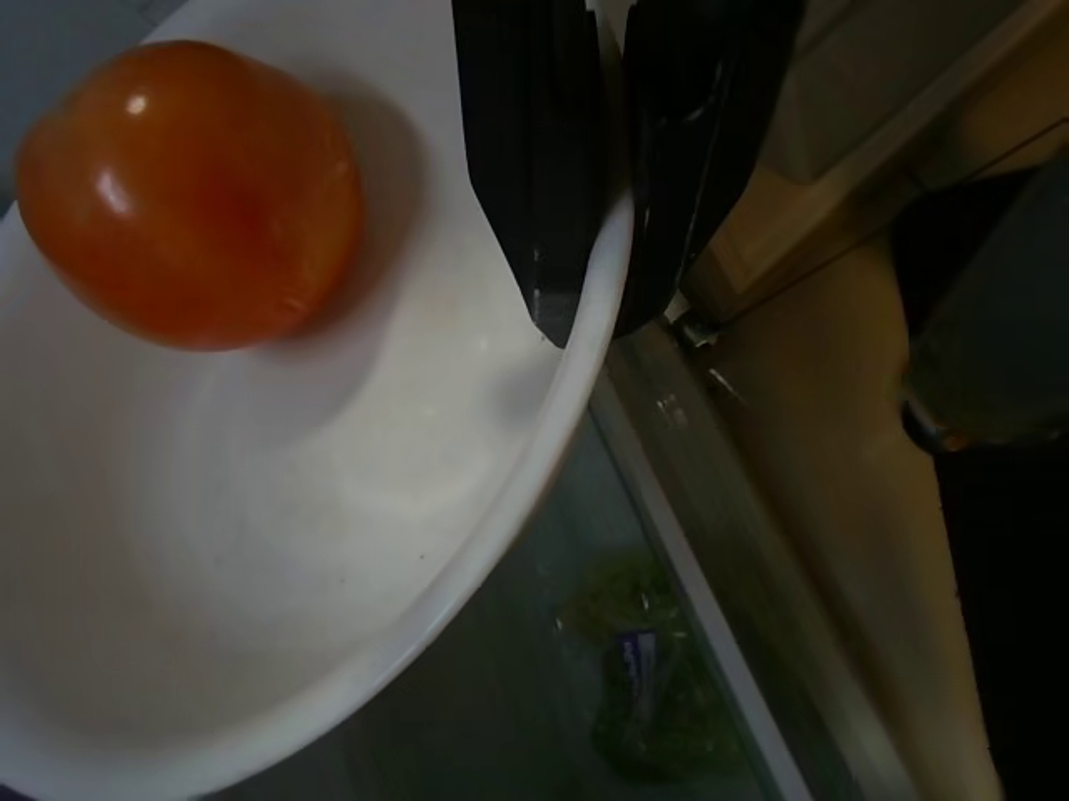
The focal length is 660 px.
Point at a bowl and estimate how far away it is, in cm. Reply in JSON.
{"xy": [299, 553], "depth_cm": 13.8}
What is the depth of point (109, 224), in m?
0.109
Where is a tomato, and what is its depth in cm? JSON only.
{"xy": [186, 192], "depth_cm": 11.1}
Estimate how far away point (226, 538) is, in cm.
14.6
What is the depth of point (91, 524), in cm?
14.7
